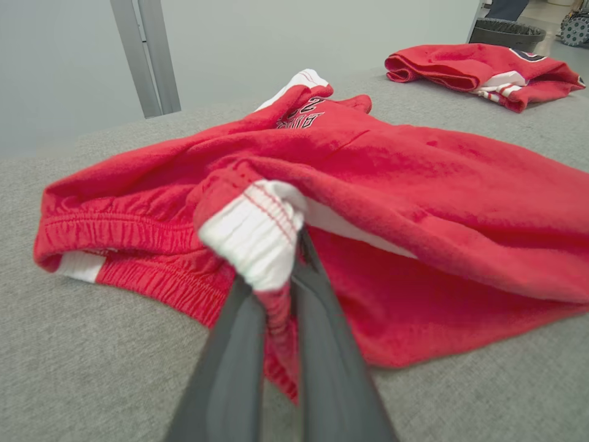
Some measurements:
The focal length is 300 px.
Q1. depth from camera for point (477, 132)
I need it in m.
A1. roughly 0.285 m

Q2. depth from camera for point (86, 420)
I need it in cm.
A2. roughly 10.5 cm

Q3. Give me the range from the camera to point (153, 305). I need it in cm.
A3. roughly 13.9 cm

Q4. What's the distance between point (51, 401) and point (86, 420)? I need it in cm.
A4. roughly 1.7 cm

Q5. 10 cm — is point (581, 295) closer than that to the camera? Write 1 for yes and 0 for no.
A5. 0

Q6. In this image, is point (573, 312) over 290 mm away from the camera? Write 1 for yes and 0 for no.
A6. 0

